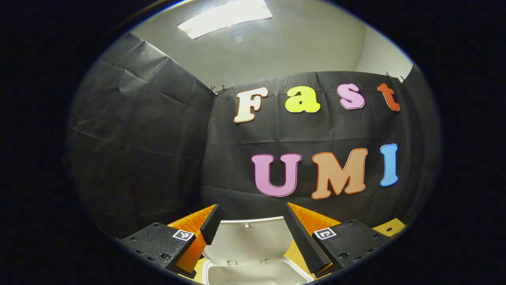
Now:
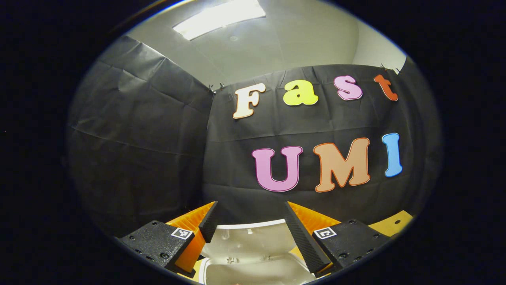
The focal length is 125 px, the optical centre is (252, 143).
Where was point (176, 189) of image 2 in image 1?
[175, 191]
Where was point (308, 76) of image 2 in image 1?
[311, 83]
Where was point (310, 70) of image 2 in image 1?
[313, 76]
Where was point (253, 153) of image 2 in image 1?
[253, 158]
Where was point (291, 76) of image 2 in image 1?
[294, 81]
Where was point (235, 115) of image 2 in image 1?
[236, 119]
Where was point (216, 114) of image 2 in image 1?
[216, 117]
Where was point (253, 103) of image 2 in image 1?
[255, 108]
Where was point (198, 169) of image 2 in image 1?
[197, 171]
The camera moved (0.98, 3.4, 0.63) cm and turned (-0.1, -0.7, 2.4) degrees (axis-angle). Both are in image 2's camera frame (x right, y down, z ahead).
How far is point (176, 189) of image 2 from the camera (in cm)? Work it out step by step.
Match in image 1: (175, 191)
Lens distortion: too large to triangulate
Depth by eye ≈ 60.0 cm
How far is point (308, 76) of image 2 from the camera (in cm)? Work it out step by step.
Match in image 1: (311, 83)
Lens distortion: too large to triangulate
Depth by eye ≈ 68.8 cm
